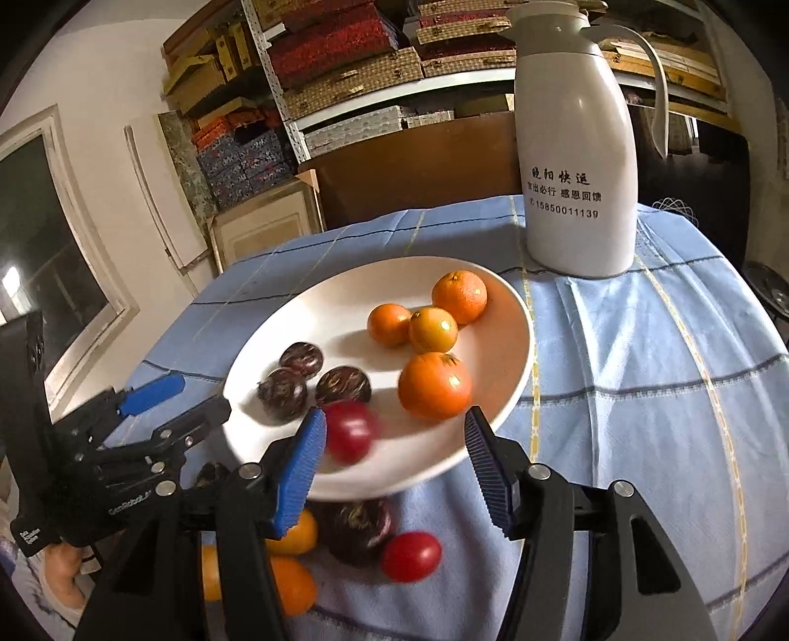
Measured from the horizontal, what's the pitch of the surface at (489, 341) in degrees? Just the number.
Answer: 30
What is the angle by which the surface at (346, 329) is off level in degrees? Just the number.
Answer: 2
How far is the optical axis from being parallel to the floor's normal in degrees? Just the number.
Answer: 54
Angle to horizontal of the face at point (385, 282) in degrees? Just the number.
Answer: 37
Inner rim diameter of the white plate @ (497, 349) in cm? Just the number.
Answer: 25
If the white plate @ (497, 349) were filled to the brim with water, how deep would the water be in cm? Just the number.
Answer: 3
